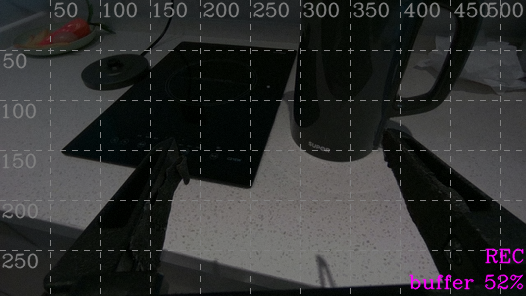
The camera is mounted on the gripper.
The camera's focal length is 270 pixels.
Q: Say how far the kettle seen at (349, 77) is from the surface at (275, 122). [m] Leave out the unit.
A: 0.170
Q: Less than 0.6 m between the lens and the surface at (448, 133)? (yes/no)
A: Yes
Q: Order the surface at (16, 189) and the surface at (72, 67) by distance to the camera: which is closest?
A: surface at (16, 189)
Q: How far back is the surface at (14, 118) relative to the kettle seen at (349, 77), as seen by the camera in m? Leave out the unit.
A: 0.175
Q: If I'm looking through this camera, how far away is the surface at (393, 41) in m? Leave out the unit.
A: 0.279
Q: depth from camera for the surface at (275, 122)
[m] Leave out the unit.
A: 0.453
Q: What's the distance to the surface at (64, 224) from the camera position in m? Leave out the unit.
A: 0.326
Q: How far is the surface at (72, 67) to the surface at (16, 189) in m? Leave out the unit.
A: 0.379
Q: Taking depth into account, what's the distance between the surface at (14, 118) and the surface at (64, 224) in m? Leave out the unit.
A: 0.297
